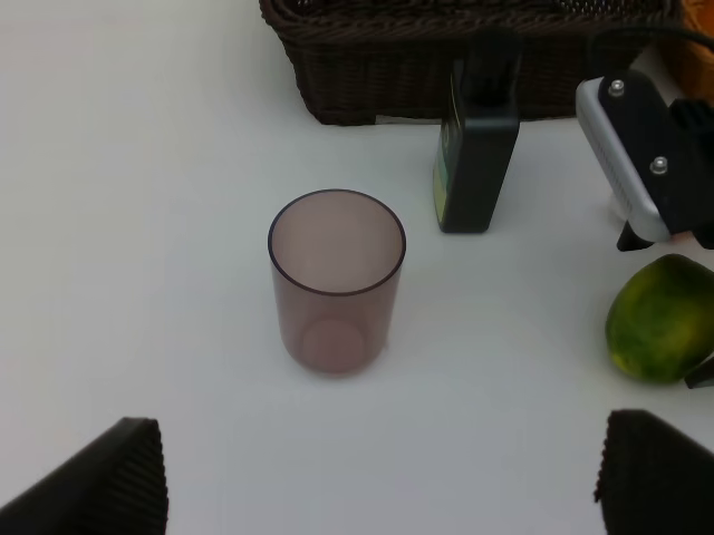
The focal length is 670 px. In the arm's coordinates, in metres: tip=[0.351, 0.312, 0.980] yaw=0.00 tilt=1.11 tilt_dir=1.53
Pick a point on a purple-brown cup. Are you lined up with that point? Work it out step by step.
Purple-brown cup: at (336, 280)
Going straight down, the gripper lands: below the picture
Gap right in the picture: about -0.001 m
Gap up in the picture: about 0.208 m
Picture right, in the arm's axes = (cos(yaw), sin(yaw)) = (cos(0.00), sin(0.00)) = (1.000, 0.000)
Picture up, in the arm's axes = (-sin(yaw), cos(yaw)) = (0.000, 1.000)
Move = gap right * picture right + gap up * picture up = -0.001 * (1.000, 0.000) + 0.208 * (0.000, 1.000) = (-0.001, 0.208) m
Target = tip + move = (0.351, 0.312) + (-0.001, 0.208) = (0.350, 0.520) m
Distance to move = sqrt((-0.001)^2 + 0.208^2) = 0.208 m
Lined up (within 0.02 m)? 0.208 >= 0.02, so no
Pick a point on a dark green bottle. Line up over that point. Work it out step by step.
Dark green bottle: at (479, 156)
Going straight down, the gripper lands: below the picture
Gap right in the picture: about 0.088 m
Gap up in the picture: about 0.286 m
Picture right, in the arm's axes = (cos(yaw), sin(yaw)) = (cos(0.00), sin(0.00)) = (1.000, 0.000)
Picture up, in the arm's axes = (-sin(yaw), cos(yaw)) = (0.000, 1.000)
Move = gap right * picture right + gap up * picture up = 0.088 * (1.000, 0.000) + 0.286 * (0.000, 1.000) = (0.088, 0.286) m
Target = tip + move = (0.351, 0.312) + (0.088, 0.286) = (0.439, 0.598) m
Distance to move = sqrt(0.088^2 + 0.286^2) = 0.299 m
Lined up to begin with (within 0.02 m)? 0.299 >= 0.02, so no
